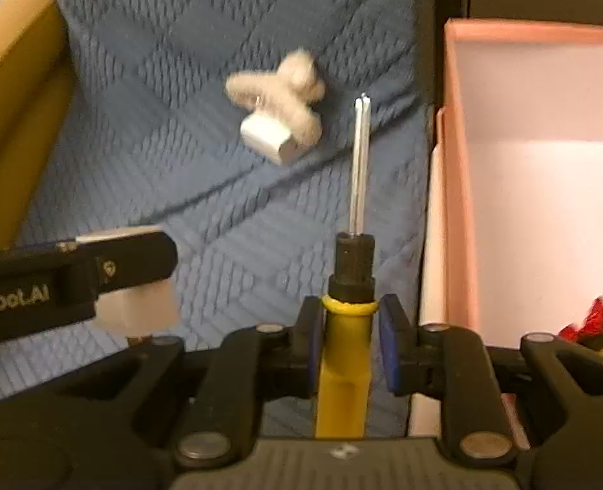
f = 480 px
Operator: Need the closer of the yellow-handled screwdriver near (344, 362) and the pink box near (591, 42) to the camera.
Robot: The yellow-handled screwdriver.
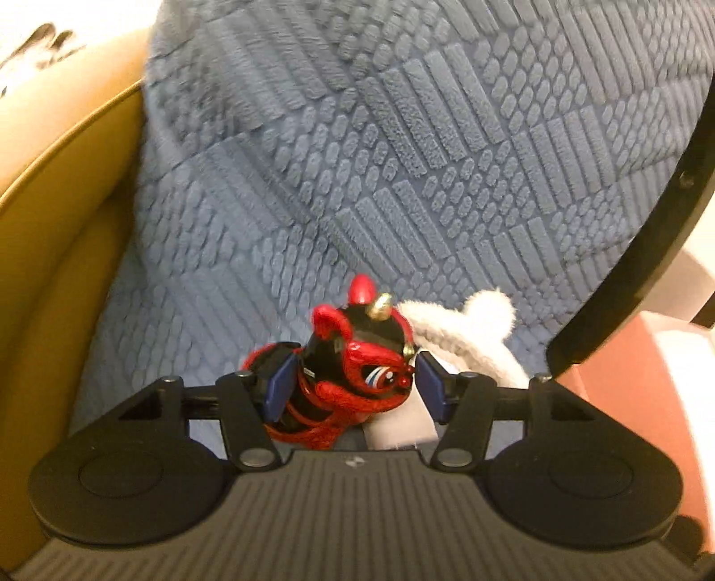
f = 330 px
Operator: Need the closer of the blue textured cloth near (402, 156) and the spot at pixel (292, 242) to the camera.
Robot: The blue textured cloth near (402, 156).
